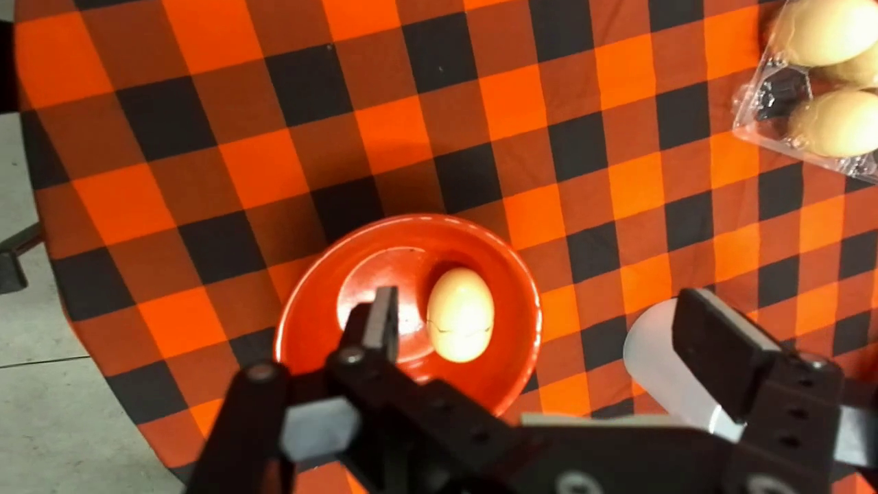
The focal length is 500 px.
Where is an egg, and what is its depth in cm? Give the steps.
Location: (460, 322)
Opposite edges: (460, 267), (460, 362)
Span in the image = 362 - 267 = 95 px
True span ≈ 6.2 cm
Depth = focal length × true span / span in the image = 500 × 6.2 / 95 = 32.6 cm
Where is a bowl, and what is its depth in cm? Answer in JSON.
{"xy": [512, 322], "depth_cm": 33.6}
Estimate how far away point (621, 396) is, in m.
0.429
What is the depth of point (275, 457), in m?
0.086
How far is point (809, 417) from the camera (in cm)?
9.0
